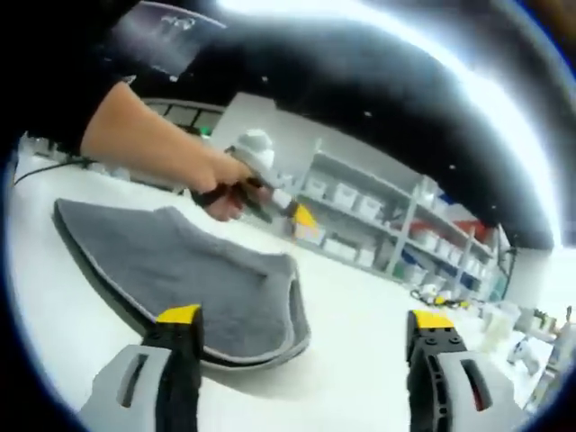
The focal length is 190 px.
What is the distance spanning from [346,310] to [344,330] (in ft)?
0.318

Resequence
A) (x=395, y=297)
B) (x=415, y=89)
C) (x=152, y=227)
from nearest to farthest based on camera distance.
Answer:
(x=152, y=227)
(x=395, y=297)
(x=415, y=89)

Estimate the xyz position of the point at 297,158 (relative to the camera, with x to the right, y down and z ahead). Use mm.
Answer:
(-46, -1020, 2867)

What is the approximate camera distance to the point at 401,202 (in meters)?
2.634

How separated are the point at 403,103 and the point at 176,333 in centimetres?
276.8

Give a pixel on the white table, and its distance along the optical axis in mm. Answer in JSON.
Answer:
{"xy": [351, 342], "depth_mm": 200}

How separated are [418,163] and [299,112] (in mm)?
2270

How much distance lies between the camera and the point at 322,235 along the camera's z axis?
2.505 metres

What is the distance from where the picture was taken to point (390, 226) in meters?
2.596

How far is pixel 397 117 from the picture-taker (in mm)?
2124

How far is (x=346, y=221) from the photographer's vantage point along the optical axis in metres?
2.877

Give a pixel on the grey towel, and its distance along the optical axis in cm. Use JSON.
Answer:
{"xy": [180, 265], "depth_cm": 18.5}

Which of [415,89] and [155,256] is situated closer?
[155,256]

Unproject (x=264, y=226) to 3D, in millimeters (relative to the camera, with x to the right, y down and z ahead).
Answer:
(-537, 33, 2801)

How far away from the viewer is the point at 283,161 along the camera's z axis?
2.845m

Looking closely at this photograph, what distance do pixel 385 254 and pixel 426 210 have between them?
977mm

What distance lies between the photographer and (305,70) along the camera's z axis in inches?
76.33

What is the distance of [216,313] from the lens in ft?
0.450

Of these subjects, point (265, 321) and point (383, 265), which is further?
point (383, 265)
